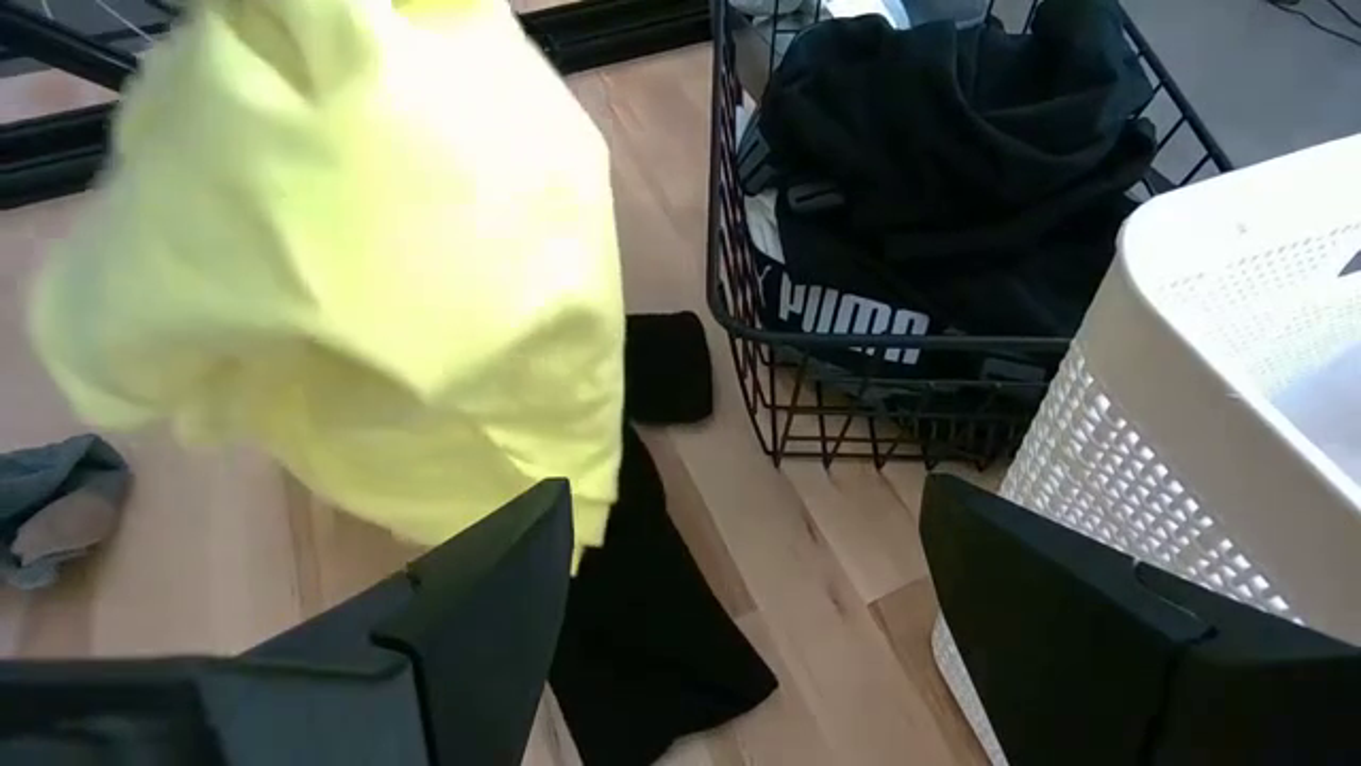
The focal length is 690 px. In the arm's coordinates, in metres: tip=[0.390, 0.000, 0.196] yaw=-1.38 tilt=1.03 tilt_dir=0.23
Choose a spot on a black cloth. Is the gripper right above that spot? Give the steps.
Black cloth: at (647, 618)
Going straight down, the gripper lands at: (755, 751)
Error right in the picture ≈ -0.044 m
Error up in the picture ≈ 0.050 m
Picture right, in the arm's axes = (cos(yaw), sin(yaw)) = (cos(-1.38), sin(-1.38)) = (0.190, -0.982)
Picture up, in the arm's axes = (-sin(yaw), cos(yaw)) = (0.982, 0.190)
Move = error right · picture right + error up · picture up = -0.044 · (0.190, -0.982) + 0.050 · (0.982, 0.190) = (0.041, 0.053) m
Goal = tip + move = (0.390, 0.000) + (0.041, 0.053) = (0.431, 0.053) m
Distance to move = √(0.041² + 0.053²) = 0.067 m
Lined up (within 0.02 m)? 0.067 ≥ 0.02, so no
